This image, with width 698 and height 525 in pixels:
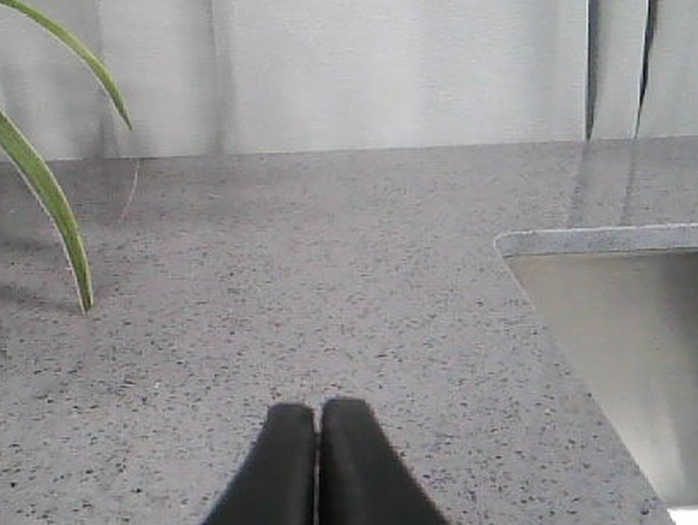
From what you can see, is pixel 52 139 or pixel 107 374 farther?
pixel 52 139

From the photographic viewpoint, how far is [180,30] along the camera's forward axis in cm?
61.4

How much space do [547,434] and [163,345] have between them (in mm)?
170

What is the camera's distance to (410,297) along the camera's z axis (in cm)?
42.0

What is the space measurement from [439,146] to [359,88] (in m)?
0.079

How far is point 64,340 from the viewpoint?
0.382 metres

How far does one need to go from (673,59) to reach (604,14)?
66 millimetres

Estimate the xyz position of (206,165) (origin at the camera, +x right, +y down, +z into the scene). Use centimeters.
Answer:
(-10.6, -7.2, 62.0)

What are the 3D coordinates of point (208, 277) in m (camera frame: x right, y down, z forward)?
(-0.075, 0.008, 0.445)

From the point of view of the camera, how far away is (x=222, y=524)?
8.4 centimetres

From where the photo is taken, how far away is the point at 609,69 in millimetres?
651

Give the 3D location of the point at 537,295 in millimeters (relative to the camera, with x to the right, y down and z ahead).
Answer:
(112, 20, 507)

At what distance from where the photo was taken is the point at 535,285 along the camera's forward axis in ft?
1.656

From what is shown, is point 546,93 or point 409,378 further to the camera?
point 546,93

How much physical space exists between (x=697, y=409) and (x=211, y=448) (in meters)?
0.360

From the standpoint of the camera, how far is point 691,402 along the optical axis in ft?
1.789

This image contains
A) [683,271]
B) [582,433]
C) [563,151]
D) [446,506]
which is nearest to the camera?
[446,506]

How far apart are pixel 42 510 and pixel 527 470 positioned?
0.165 meters

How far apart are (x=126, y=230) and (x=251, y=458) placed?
1.411 ft

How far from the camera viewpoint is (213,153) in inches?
25.69

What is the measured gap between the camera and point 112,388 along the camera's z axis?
0.345 meters

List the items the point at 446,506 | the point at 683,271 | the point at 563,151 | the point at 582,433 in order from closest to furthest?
the point at 446,506 < the point at 582,433 < the point at 683,271 < the point at 563,151

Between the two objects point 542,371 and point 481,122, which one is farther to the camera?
point 481,122
